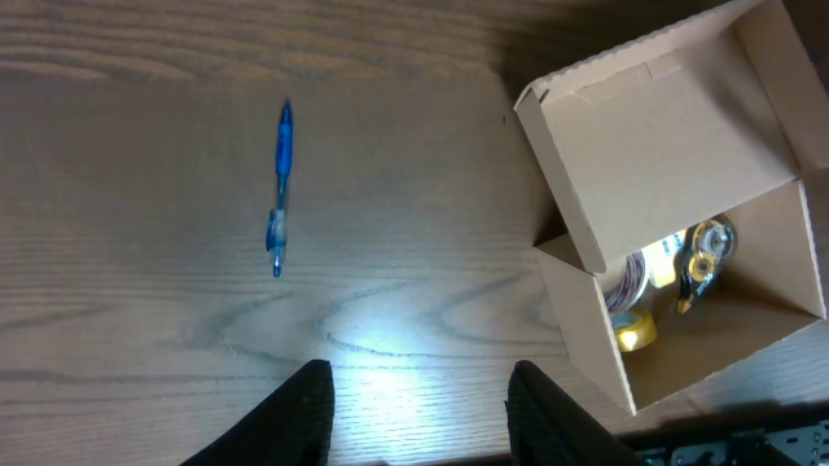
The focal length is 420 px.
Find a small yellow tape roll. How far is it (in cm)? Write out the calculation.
Position in the image: (637, 334)
Edges: (627, 312), (641, 347)
Span in the image = sqrt((641 - 627)^2 + (347 - 312)^2) = 38 px
Real span: about 3.4 cm
Distance from the camera = focal length * real span / span in the image = 420 * 3.4 / 38 = 37.6 cm
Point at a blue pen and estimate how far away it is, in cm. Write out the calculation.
Position in the image: (277, 237)
Edges: (273, 274), (285, 104)
Span in the image = sqrt((285 - 273)^2 + (274 - 104)^2) = 170 px
Real span: about 14.3 cm
Distance from the camera = focal length * real span / span in the image = 420 * 14.3 / 170 = 35.3 cm
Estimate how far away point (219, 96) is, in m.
0.33
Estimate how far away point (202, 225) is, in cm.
34.8
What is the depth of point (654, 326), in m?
0.39
